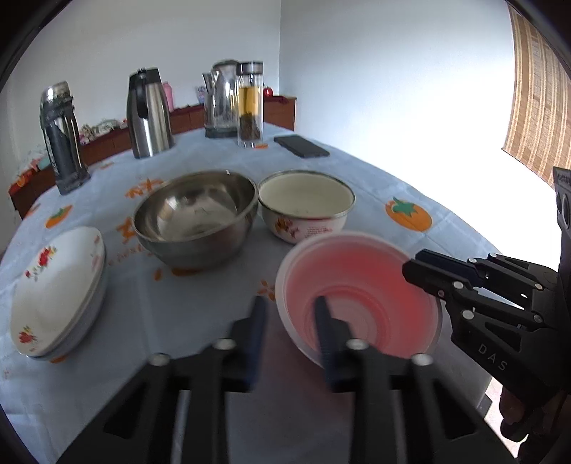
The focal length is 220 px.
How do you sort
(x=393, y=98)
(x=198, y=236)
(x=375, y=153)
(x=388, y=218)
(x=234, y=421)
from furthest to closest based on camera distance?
(x=375, y=153), (x=393, y=98), (x=388, y=218), (x=198, y=236), (x=234, y=421)

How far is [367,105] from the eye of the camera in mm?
1410

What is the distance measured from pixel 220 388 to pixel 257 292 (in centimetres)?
13.3

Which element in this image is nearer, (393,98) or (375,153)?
(393,98)

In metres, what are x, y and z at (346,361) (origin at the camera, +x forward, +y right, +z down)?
(0.069, 0.021, 0.042)

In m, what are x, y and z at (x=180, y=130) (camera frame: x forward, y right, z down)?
(1.769, -1.070, -1.145)

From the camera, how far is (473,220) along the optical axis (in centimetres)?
104.6

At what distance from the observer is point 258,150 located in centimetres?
46.9

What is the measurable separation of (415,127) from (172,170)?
1.50 m

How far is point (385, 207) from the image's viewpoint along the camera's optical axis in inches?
11.94

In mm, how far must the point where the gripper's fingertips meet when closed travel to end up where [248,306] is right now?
58

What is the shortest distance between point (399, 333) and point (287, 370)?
0.286ft

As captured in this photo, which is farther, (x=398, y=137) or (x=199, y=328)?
(x=398, y=137)

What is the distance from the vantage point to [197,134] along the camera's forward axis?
24.75 inches

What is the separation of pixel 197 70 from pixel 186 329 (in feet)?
8.82

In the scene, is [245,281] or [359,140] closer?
[245,281]

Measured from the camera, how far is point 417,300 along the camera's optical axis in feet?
0.46

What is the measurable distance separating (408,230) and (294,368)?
23.0 centimetres

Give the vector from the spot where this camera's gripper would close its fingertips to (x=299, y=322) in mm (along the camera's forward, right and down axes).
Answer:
(16, 8, 19)

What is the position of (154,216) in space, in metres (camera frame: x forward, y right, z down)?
(0.199, -0.141, -0.031)

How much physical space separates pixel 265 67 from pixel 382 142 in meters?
1.80

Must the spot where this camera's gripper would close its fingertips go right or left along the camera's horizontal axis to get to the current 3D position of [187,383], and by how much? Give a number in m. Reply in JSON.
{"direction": "left", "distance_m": 0.035}

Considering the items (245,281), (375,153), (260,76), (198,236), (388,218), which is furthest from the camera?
(375,153)

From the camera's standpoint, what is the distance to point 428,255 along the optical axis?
14.4cm

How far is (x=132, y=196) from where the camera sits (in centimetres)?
31.5

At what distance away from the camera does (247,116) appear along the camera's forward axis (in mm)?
449

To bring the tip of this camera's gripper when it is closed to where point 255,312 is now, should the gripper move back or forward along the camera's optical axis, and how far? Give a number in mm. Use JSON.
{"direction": "back", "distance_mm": 27}
